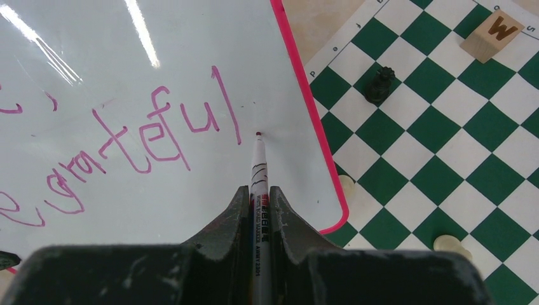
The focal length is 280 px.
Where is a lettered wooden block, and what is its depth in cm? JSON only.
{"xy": [500, 28], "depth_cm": 25.3}
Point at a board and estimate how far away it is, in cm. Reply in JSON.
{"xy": [147, 84], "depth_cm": 17.5}
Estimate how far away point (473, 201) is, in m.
0.268
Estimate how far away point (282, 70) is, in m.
0.173
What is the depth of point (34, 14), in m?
0.147
